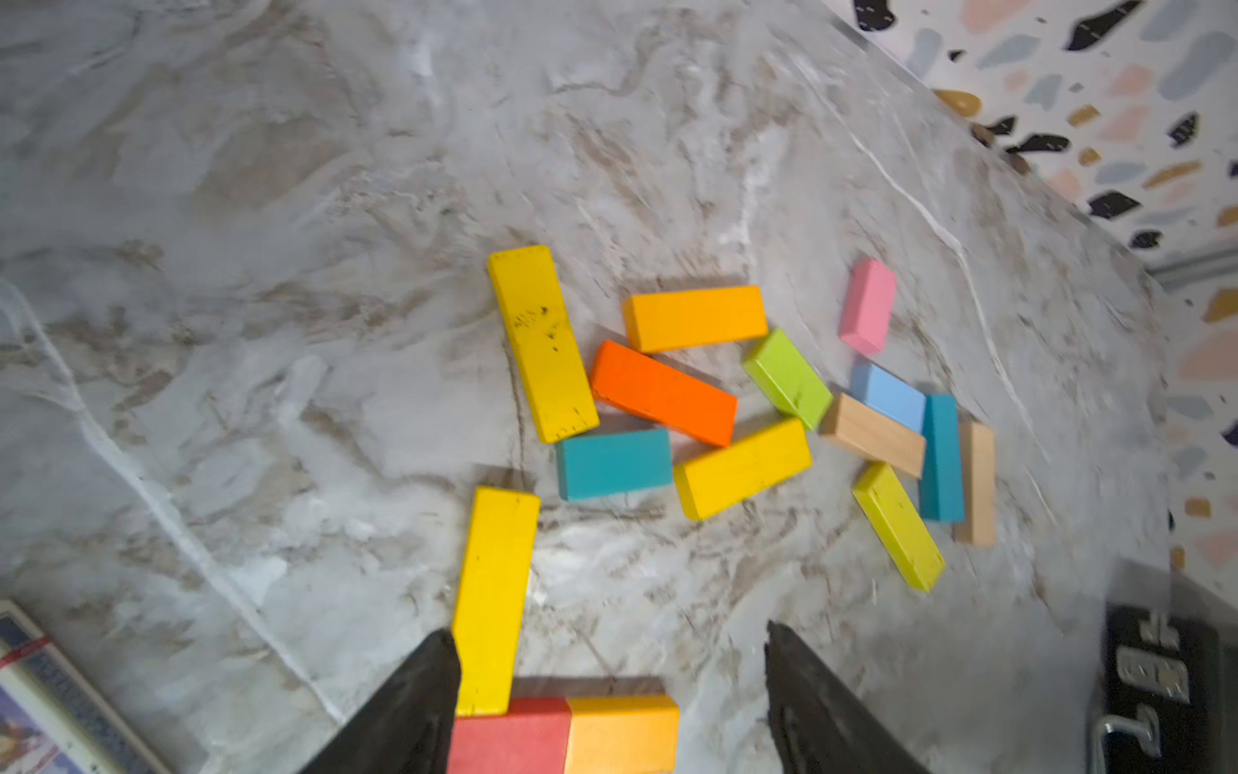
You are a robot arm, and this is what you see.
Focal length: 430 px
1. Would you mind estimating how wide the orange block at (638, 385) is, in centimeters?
Looks like 3.0 cm.
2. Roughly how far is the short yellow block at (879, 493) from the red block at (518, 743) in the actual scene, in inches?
Estimated: 10.4 in.
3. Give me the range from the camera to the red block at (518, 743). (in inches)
It's about 7.7 in away.
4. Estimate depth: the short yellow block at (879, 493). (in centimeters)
Approximately 29.9 cm.
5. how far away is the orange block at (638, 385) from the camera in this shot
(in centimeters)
The depth is 23.7 cm.
